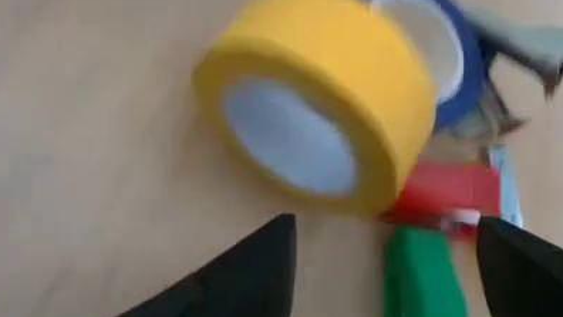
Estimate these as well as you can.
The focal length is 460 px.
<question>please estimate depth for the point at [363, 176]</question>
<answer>Close to 11.0 cm.</answer>
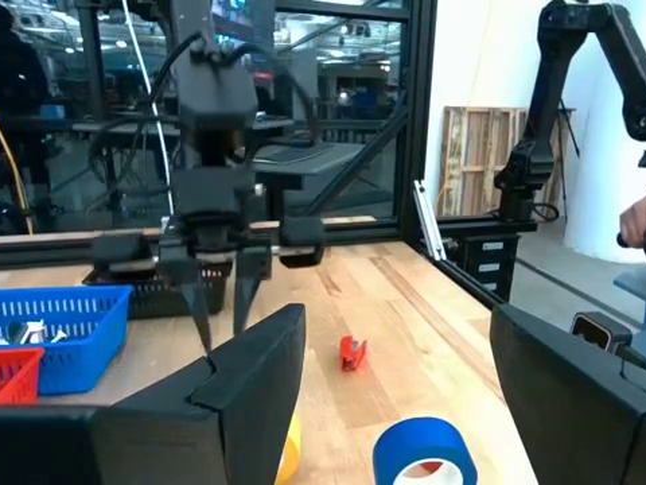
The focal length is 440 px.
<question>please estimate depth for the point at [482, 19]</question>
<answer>Close to 322.0 cm.</answer>
